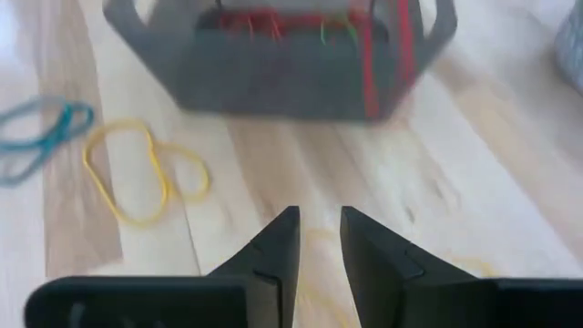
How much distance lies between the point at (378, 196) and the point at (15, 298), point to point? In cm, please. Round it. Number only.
23
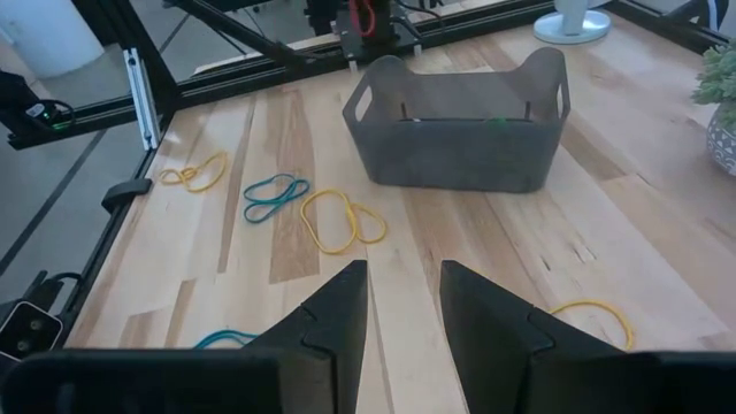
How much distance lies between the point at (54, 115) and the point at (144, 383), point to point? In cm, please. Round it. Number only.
81
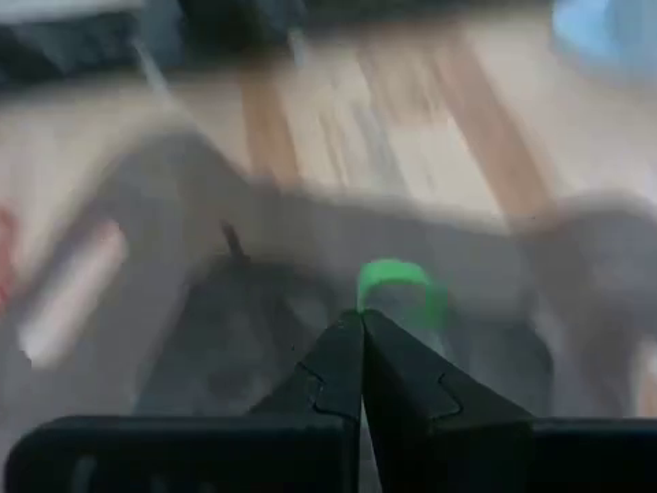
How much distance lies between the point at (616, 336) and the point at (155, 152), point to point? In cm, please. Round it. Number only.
28
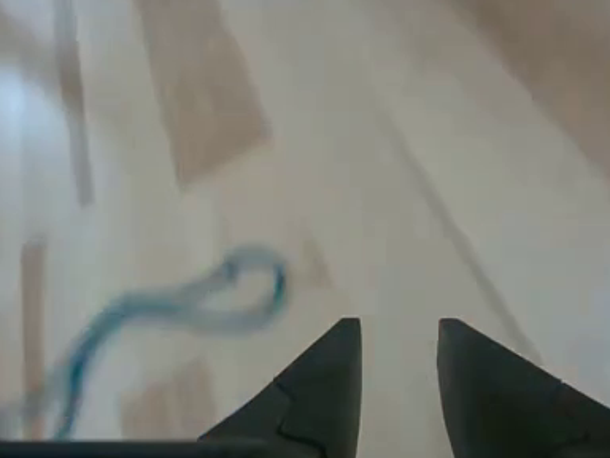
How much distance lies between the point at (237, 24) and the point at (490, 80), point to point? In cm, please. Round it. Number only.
14
